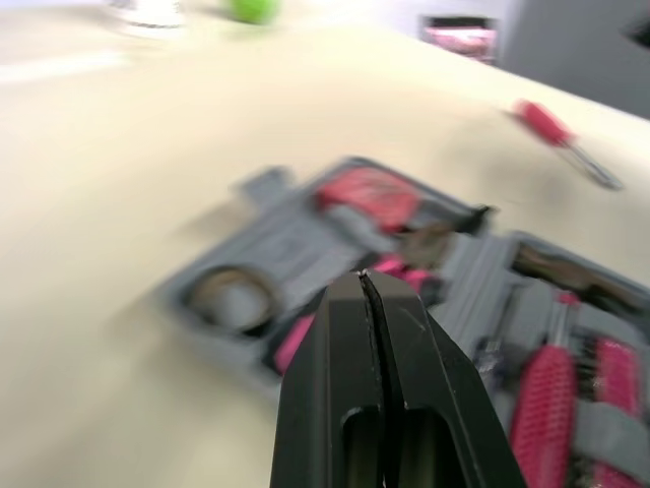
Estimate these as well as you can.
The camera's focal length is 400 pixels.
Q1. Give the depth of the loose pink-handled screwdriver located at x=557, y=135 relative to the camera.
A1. about 17.0 in

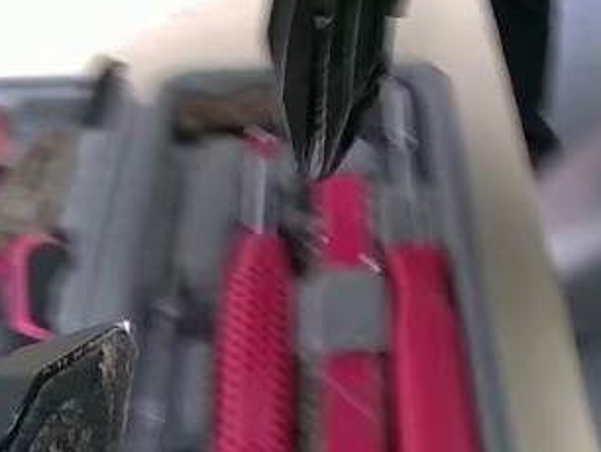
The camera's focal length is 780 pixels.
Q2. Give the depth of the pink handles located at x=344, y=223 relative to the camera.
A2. about 10.2 in

